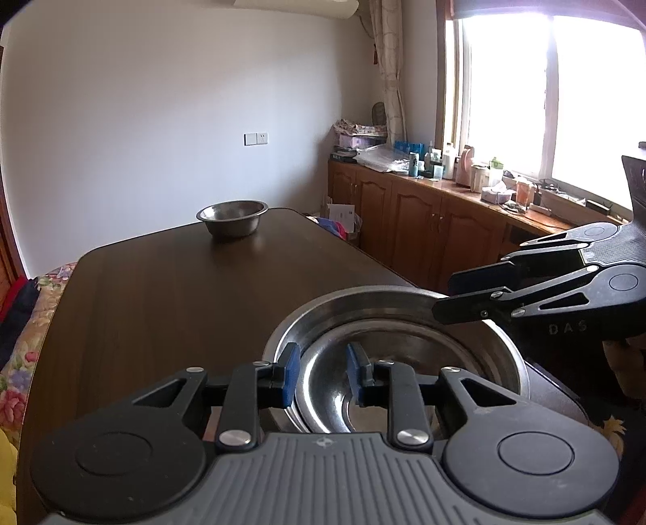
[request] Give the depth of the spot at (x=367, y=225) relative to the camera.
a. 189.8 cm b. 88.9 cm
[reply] a
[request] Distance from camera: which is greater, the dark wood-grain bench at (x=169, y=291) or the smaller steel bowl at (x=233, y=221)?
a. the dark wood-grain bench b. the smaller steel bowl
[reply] b
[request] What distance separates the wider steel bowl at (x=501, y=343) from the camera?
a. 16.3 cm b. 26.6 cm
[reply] a
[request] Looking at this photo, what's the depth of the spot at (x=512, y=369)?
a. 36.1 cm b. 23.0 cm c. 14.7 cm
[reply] c
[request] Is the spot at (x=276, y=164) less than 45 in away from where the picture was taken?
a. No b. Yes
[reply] a
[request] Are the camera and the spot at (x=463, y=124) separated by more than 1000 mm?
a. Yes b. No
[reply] a
